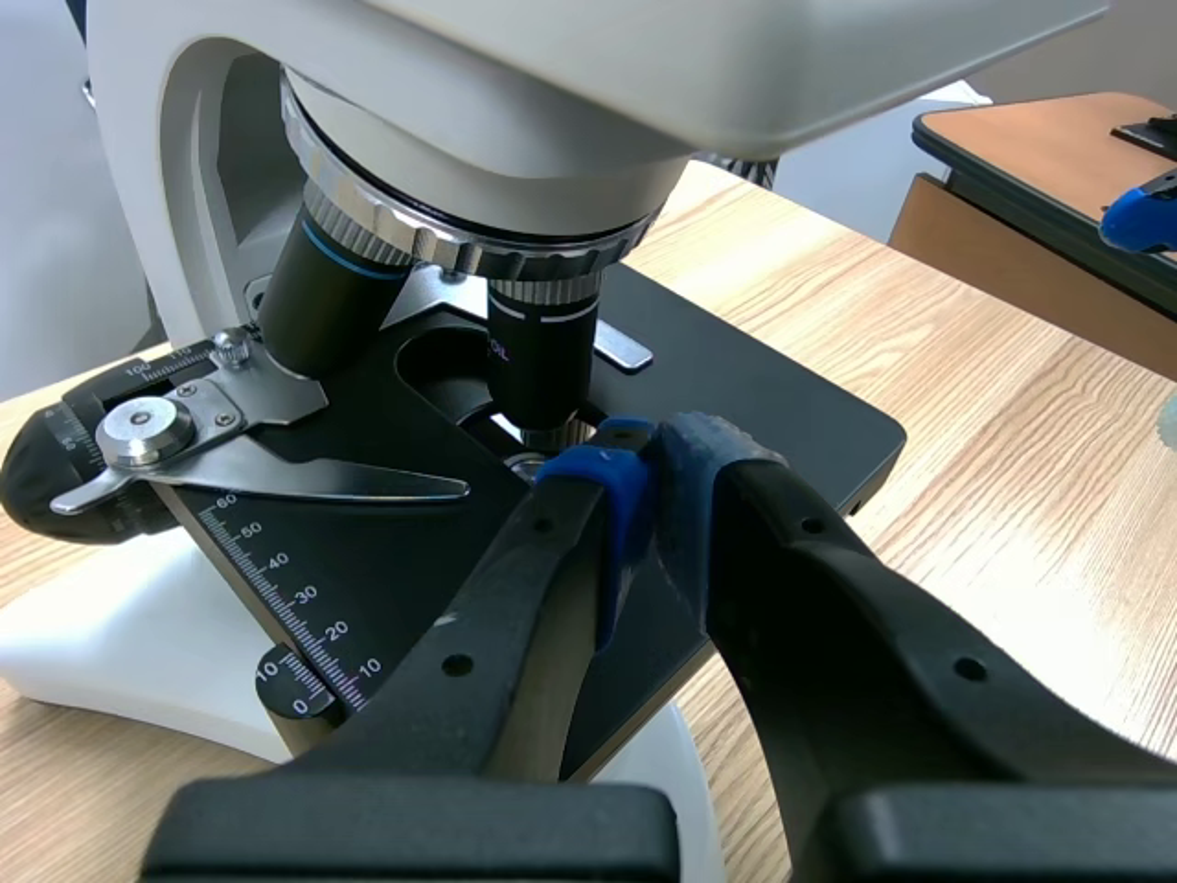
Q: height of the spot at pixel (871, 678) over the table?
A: 232 mm
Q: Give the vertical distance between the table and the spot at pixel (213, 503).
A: 184 mm
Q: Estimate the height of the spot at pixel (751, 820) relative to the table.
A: 0 mm
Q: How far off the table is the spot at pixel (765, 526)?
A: 227 mm
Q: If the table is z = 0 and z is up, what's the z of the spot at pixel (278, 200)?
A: 203 mm
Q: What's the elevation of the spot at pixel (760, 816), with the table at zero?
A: 0 mm
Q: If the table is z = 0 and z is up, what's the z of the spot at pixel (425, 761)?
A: 237 mm
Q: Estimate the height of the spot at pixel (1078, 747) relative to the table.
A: 243 mm
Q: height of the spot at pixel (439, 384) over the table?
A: 173 mm
